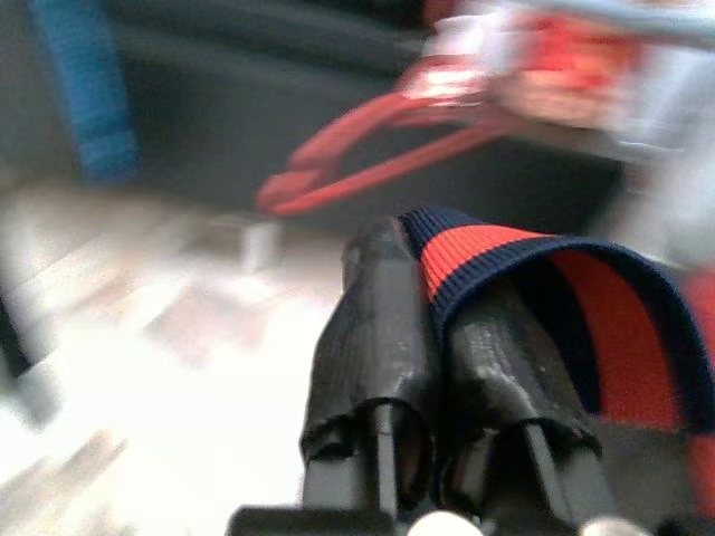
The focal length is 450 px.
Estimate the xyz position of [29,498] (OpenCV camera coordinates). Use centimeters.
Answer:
(-55.2, 39.5, 75.4)

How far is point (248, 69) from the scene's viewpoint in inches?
33.79

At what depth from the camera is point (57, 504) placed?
29.77 inches

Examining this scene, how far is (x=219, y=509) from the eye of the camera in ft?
2.609

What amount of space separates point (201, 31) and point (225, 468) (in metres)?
0.878

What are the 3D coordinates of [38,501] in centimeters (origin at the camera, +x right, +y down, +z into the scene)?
(-53.7, 40.1, 75.4)

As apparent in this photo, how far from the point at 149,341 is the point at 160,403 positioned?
0.527 ft

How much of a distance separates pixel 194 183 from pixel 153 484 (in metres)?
0.599

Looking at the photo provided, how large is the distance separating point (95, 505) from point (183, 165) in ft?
2.149

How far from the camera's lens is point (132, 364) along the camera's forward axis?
956mm

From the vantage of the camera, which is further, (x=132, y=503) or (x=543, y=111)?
(x=543, y=111)

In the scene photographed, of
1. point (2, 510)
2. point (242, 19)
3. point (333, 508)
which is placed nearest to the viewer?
point (333, 508)

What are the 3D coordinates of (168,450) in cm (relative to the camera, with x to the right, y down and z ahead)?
(-36.2, 35.5, 84.8)

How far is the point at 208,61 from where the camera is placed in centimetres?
84.9

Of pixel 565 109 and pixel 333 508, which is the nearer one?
pixel 333 508

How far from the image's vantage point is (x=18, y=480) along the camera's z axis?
2.522ft

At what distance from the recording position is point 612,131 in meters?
0.965

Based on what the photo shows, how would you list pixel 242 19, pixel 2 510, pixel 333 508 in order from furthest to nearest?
pixel 242 19 > pixel 2 510 > pixel 333 508

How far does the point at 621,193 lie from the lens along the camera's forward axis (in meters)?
0.909

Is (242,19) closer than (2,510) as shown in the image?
No

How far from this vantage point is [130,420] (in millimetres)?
874

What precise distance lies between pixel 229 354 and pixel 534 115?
851 mm

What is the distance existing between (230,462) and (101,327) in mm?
434
